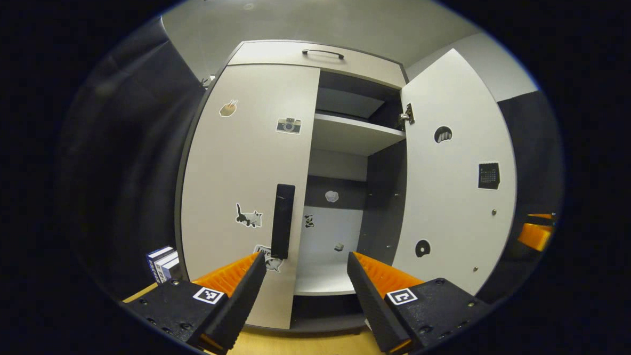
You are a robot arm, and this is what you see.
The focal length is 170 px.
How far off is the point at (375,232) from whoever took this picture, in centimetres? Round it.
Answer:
Approximately 51 cm.
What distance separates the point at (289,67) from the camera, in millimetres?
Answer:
Approximately 335 mm.
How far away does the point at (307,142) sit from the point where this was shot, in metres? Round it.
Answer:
It's roughly 0.32 m from the lens.
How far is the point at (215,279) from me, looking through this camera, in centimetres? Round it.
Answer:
The depth is 8 cm.
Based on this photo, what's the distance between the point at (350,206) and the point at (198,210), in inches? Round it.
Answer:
Roughly 21 in.
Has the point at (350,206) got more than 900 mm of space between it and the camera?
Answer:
No
